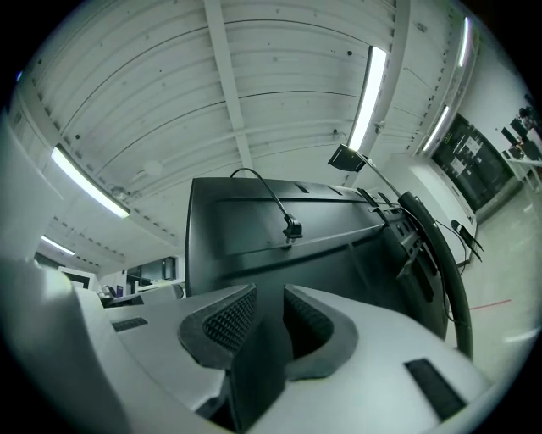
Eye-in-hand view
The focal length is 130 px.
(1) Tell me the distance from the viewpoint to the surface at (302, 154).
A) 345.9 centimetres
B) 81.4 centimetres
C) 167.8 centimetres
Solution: C
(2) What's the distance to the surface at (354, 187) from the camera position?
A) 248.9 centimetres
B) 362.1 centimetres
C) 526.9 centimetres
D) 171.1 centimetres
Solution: A
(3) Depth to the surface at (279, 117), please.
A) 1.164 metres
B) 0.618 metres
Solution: A
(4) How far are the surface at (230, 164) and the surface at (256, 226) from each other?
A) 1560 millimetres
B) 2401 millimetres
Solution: A
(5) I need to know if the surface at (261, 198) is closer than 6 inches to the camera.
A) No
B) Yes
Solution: A
